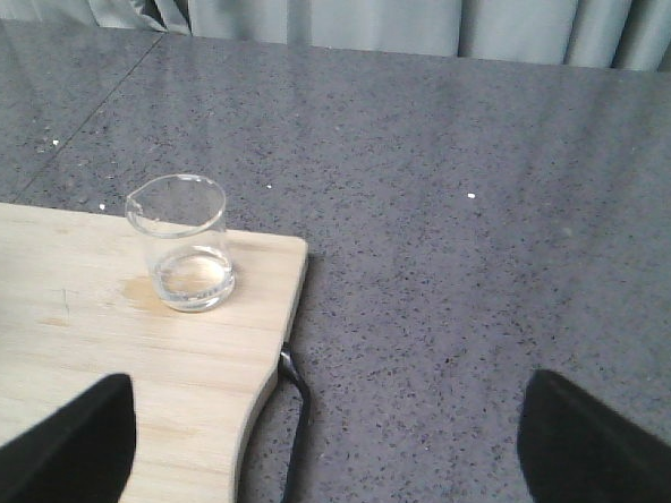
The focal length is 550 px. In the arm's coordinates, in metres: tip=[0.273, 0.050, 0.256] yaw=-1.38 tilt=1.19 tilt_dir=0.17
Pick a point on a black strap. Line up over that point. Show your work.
Black strap: at (291, 371)
Spot straight below the gripper: below the picture
Error right in the picture ≈ -0.018 m
Error up in the picture ≈ 0.108 m
Picture right, in the arm's axes = (cos(yaw), sin(yaw)) = (cos(-1.38), sin(-1.38)) = (0.190, -0.982)
Picture up, in the arm's axes = (-sin(yaw), cos(yaw)) = (0.982, 0.190)
Move = error right * picture right + error up * picture up = -0.018 * (0.190, -0.982) + 0.108 * (0.982, 0.190) = (0.103, 0.038) m
Goal = tip + move = (0.273, 0.050) + (0.103, 0.038) = (0.376, 0.088) m
Distance to move = sqrt(0.103^2 + 0.038^2) = 0.110 m
Lined up before moving (within 0.02 m)? 0.110 >= 0.02, so no
